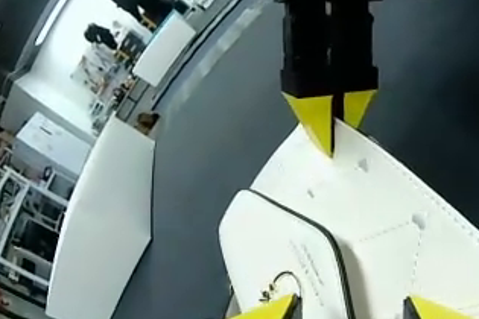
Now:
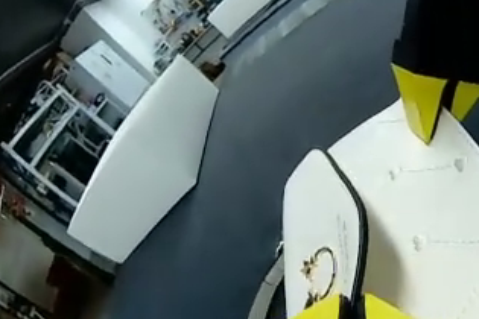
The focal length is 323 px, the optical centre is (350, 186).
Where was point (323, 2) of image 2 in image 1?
[236, 34]
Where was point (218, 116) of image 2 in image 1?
[158, 167]
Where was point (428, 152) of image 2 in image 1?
[334, 163]
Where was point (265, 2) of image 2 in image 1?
[185, 43]
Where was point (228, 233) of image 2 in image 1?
[189, 280]
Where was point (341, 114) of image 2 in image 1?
[265, 144]
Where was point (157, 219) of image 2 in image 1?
[125, 281]
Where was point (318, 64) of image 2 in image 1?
[238, 99]
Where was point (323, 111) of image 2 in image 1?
[249, 145]
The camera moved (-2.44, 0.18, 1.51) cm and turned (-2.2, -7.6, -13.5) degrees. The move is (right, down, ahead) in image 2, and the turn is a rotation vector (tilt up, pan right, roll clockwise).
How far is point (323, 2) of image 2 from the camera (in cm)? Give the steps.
In image 1: (236, 34)
Lens distortion: too large to triangulate
Estimated depth ~ 70.3 cm
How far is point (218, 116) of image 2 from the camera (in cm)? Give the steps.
In image 1: (158, 167)
Lens distortion: too large to triangulate
Estimated depth ~ 63.8 cm
